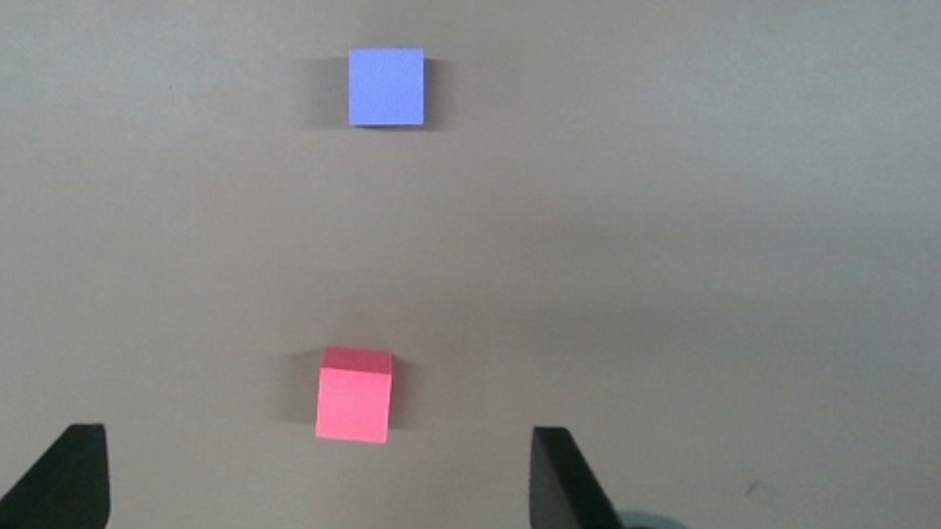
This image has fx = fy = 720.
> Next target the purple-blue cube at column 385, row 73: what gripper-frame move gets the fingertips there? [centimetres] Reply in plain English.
Reaching the purple-blue cube at column 385, row 73 means the fingers travel 2.6 cm right, 12.5 cm up and 43.0 cm forward.
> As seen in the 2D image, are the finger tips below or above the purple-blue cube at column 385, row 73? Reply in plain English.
In the 2D image, the finger tips are below the purple-blue cube at column 385, row 73.
